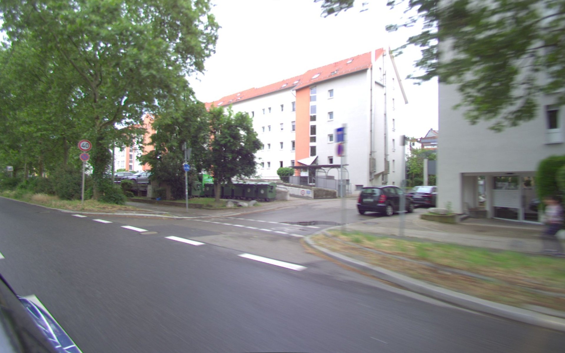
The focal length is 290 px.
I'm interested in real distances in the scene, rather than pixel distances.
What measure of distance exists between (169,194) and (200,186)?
134 inches

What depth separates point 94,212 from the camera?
14.2m

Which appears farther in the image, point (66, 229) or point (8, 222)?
point (8, 222)

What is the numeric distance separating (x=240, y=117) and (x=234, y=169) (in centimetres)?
329

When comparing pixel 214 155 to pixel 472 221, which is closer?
pixel 472 221

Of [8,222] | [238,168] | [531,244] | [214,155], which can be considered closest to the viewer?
[531,244]

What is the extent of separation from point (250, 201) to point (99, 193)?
1032 centimetres

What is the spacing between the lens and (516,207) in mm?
14767

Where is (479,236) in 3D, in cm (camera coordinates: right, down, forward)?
(620, 182, 903)

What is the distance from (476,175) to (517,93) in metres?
9.65

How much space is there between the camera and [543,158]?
11.8m

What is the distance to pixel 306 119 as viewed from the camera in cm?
3763

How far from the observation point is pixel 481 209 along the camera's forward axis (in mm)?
16658

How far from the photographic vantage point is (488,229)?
460 inches

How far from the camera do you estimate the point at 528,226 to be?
495 inches

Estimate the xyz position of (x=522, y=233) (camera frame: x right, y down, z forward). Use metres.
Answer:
(8.35, 1.92, 10.02)

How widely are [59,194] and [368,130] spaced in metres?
28.6

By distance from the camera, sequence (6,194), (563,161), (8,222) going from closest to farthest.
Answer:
(563,161) → (8,222) → (6,194)

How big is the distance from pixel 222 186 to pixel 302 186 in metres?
11.5

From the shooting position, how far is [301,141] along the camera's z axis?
37.8 m

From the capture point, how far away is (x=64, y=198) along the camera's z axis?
65.5 feet

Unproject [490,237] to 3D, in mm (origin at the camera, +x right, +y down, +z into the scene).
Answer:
(6373, 1812, 8810)

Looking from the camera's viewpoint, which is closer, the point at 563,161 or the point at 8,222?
the point at 563,161
